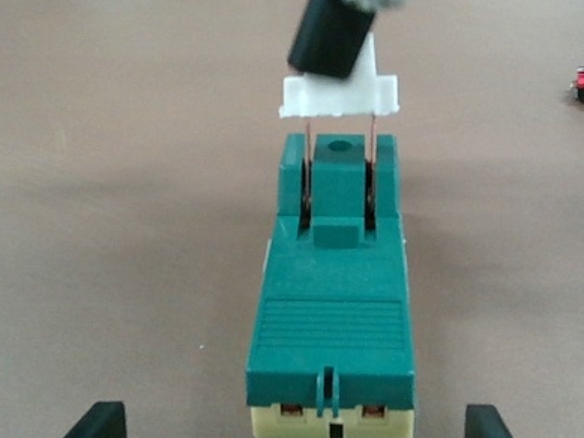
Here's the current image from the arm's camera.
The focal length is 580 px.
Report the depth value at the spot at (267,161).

11.9 in

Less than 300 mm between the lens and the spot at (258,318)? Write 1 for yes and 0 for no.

1

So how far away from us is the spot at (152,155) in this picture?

12.2 in

